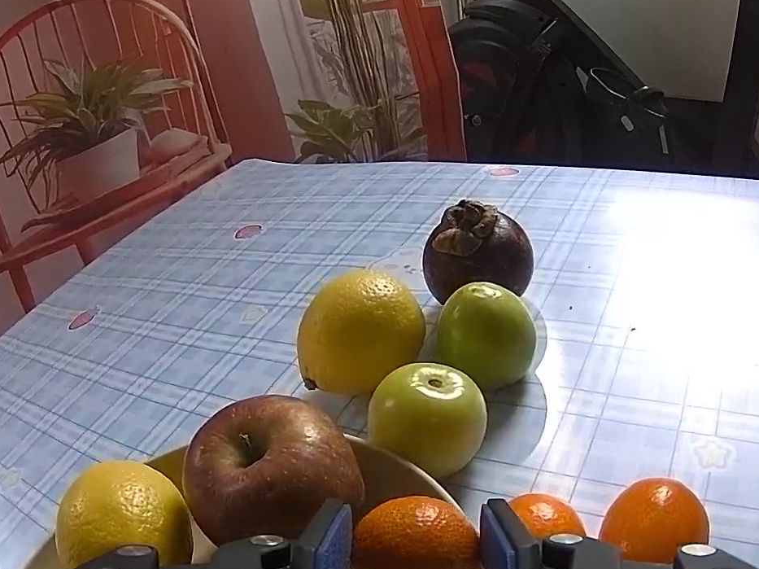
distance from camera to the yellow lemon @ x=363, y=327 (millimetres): 270
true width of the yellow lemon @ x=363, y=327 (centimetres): 5.9
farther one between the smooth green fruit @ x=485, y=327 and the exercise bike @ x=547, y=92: exercise bike
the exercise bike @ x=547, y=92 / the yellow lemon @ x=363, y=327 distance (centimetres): 103.5
